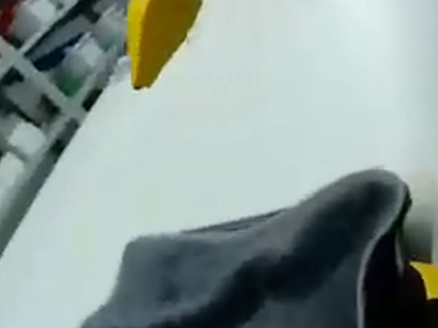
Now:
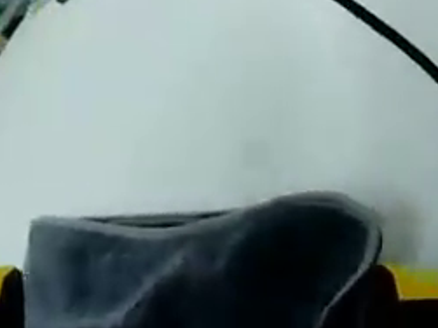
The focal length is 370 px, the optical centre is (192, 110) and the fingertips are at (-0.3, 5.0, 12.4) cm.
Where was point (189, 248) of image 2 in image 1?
[266, 235]
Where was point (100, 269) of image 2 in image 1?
[192, 266]
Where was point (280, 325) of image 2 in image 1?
[340, 283]
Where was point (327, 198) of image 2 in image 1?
[373, 173]
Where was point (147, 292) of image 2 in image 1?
[232, 273]
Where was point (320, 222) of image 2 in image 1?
[369, 192]
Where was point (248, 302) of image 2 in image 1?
[314, 267]
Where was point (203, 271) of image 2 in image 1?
[277, 249]
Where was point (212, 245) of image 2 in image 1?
[283, 229]
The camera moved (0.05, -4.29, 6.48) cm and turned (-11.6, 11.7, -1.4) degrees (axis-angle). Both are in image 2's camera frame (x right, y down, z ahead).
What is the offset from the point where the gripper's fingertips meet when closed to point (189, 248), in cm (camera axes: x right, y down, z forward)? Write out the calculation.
In image 1: (266, 235)
Lens distortion: small
Corrected for the turn = (266, 235) rotated by (11.6, -11.7, 1.4) degrees = (186, 155)
Shift in y = 155 - 248 = -93 px
Pixels from centre = 155 - 110 = 45 px
Depth = (focal length × move down - pixels from centre × move ahead) / shift = (370 × (-4.29) - 45 × 6.48) / (-93) = (-1587.3 - 291.6) / (-93) = -1878.9 / (-93) = 20.2 cm
Right of the camera ≈ -0.2 cm
Down from the camera ≈ 7.9 cm
From the fingertips = (right, down, depth) - fingertips = (-0.2, 7.9, 20.2) - (-0.3, 5.0, 12.4) = (0.1, 2.9, 7.8) cm
If I closed now, would that point be between the fingertips? no
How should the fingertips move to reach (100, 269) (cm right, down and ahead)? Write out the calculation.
In image 1: (192, 266)
Lens distortion: noticeable, but triangulation still works here
Corrected for the turn = (192, 266) rotated by (11.6, -11.7, 1.4) degrees = (115, 185)
Shift in y = 185 - 269 = -84 px
Pixels from centre = 185 - 110 = 75 px
Depth = (focal length × move down - pixels from centre × move ahead) / shift = (370 × (-4.29) - 75 × 6.48) / (-84) = (-1587.3 - 486) / (-84) = -2073.3 / (-84) = 24.7 cm
Right of the camera ≈ -6.8 cm
Down from the camera ≈ 11.7 cm
From the fingertips = (right, down, depth) - fingertips = (-6.8, 11.7, 24.7) - (-0.3, 5.0, 12.4) = (-6.5, 6.7, 12.3) cm
If I closed now, would that point be between the fingertips? no
